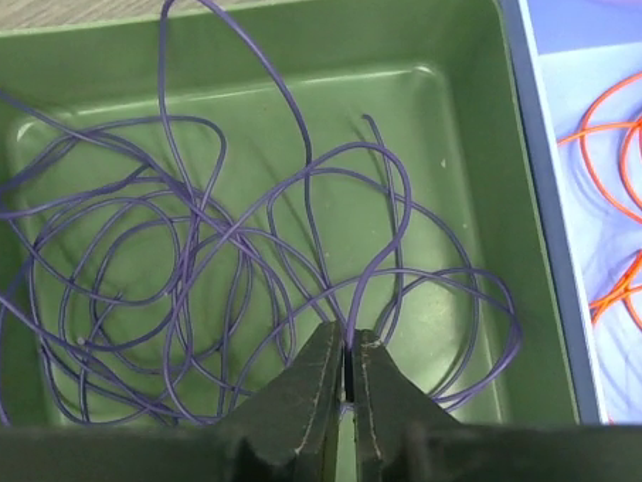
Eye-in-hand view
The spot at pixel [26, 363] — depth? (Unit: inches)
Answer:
8.1 in
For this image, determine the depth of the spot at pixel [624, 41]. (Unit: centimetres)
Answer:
23.2 cm
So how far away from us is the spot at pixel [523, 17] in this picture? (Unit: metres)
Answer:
0.163 m
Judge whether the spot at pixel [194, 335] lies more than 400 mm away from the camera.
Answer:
no
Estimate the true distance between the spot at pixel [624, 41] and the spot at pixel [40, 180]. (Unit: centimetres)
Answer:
24.5 cm
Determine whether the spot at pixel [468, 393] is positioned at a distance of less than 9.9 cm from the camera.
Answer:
no
